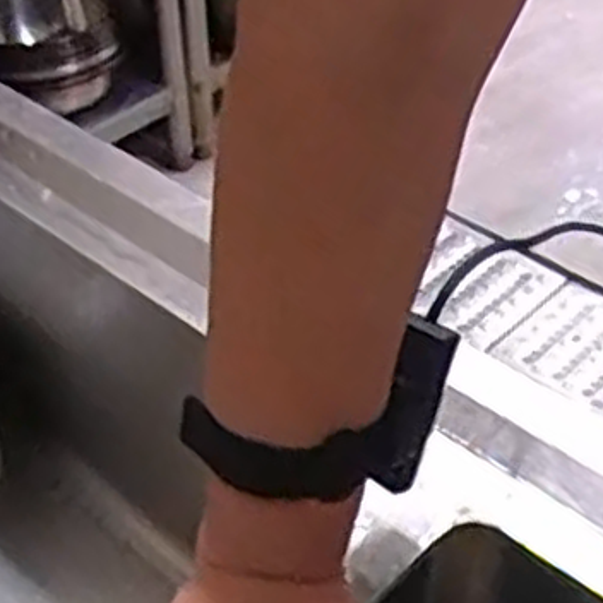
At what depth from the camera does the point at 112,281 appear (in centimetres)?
82.6

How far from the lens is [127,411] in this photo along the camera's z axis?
0.843 metres

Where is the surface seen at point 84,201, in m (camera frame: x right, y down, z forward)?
(-0.140, -0.065, 0.711)

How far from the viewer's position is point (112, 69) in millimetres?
1957

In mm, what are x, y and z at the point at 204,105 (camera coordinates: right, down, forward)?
(-183, -371, 2082)

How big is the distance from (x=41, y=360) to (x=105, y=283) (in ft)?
0.244

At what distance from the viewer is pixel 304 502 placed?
16.14 inches

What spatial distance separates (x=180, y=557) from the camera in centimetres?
77.7

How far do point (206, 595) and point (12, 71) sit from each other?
1.625m

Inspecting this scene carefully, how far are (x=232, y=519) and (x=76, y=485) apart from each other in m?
0.436

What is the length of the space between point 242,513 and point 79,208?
1.142 feet

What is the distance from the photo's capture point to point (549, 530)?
48.7 centimetres

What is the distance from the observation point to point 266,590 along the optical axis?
1.360ft

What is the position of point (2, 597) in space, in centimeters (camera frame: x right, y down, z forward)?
(-20.9, 20.6, 76.7)

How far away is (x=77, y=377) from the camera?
83.0cm

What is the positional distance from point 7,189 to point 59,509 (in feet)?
0.818

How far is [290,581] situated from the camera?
1.359 feet

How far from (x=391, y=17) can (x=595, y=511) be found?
27.4cm
